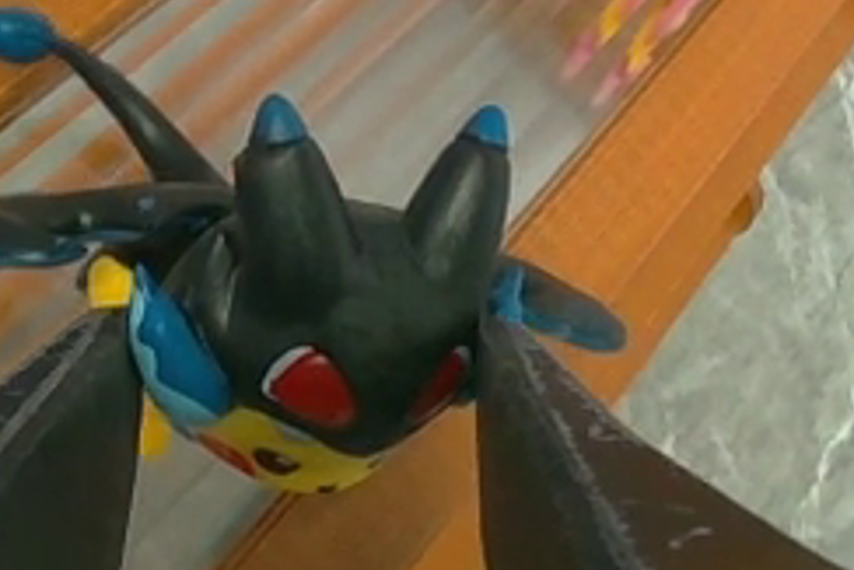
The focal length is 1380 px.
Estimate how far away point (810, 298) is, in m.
0.62
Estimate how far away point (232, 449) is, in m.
0.15
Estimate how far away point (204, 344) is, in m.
0.14
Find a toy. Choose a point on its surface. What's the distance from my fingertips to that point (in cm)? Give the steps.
Where the fingertips would meet: pixel (308, 347), depth ≈ 14.9 cm
Toy: pixel (302, 316), depth ≈ 13.9 cm
Forward = object depth - fingertip depth = 13.9 - 14.9 = -1.0 cm
Right of the fingertips ≈ 0.0 cm
Down from the fingertips ≈ -0.4 cm
Straight-line distance = √(forward² + right² + down²) = √((-1.0)² + 0.0² + (-0.4)²) = 1.1 cm
